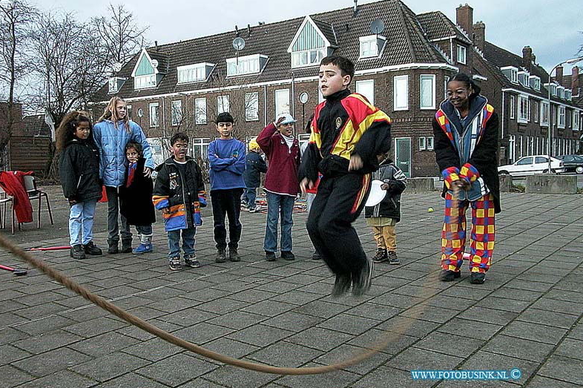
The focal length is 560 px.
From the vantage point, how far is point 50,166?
2743cm

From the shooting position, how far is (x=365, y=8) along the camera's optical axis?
128 ft

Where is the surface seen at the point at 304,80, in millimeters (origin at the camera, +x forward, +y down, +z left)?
(38488, -7786, -891)

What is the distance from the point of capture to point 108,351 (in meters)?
3.96

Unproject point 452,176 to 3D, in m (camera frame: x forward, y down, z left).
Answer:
(5.66, -0.17, -1.63)

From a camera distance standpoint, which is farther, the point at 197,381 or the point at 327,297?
the point at 327,297

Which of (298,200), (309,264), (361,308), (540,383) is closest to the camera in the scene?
(540,383)

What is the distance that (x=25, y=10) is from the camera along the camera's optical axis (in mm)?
23770

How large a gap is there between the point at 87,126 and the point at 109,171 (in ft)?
2.25

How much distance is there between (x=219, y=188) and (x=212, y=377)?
3.97 metres

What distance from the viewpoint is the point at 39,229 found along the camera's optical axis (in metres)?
10.5

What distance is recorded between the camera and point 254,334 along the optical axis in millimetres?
4271

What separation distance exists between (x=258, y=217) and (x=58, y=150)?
5.27 meters

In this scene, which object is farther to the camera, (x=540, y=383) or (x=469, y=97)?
(x=469, y=97)

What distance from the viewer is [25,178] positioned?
1064 centimetres

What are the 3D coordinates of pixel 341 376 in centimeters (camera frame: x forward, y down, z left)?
(346, 113, -31)

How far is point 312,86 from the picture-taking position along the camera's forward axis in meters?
38.0

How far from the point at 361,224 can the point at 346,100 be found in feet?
21.1

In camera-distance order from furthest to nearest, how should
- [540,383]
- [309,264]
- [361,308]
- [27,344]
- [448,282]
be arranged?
[309,264] > [448,282] > [361,308] > [27,344] > [540,383]

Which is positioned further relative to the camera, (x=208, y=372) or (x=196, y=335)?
(x=196, y=335)

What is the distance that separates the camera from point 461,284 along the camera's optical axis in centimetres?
579

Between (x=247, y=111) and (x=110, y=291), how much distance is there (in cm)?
3472

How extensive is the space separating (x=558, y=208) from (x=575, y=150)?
58798 mm
